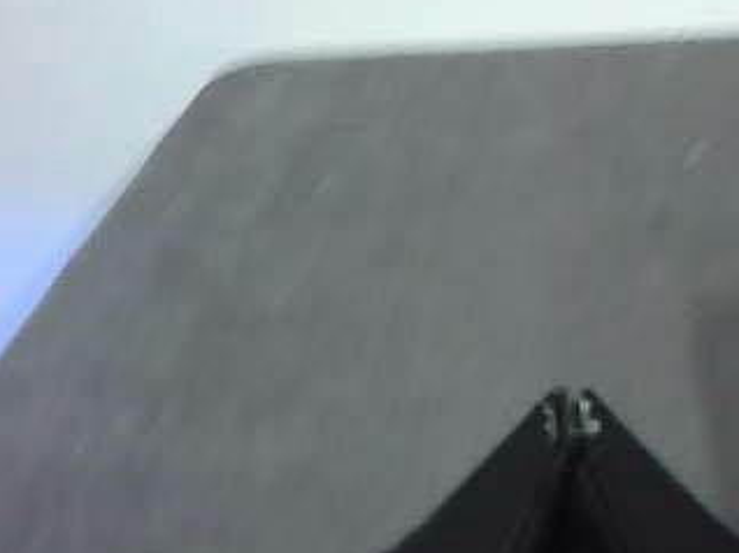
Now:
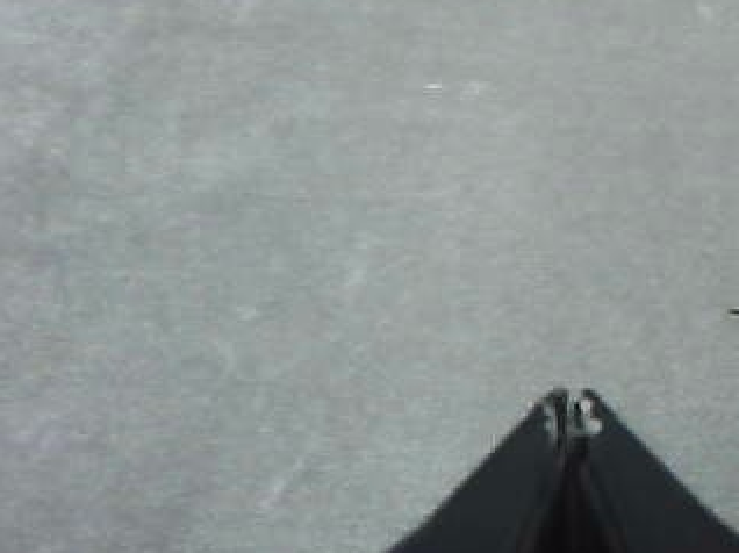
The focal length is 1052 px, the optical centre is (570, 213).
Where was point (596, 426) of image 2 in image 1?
on the gripper
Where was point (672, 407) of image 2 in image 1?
out of view
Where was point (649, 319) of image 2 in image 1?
out of view
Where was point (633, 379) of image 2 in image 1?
out of view
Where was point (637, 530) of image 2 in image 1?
on the gripper
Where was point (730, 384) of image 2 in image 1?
out of view
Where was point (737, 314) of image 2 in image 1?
out of view
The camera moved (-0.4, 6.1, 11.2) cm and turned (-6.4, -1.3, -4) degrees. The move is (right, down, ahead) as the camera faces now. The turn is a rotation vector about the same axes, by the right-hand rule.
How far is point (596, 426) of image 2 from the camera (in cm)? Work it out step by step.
In image 1: it moves with the camera, so can't triangulate
Estimated depth ≈ 11.8 cm
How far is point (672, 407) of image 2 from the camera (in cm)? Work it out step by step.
In image 1: out of view, so can't triangulate
Estimated depth ≈ 27.5 cm
